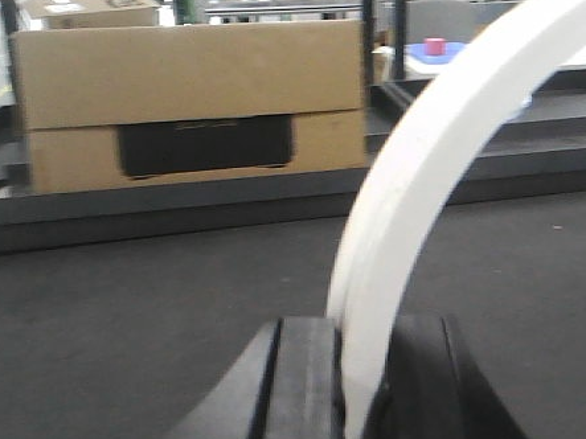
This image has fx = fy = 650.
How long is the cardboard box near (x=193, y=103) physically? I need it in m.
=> about 0.435 metres
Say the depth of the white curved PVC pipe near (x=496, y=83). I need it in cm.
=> about 9.1 centimetres
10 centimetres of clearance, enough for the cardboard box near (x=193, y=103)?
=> no
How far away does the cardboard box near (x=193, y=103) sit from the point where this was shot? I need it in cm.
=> about 85.2 centimetres
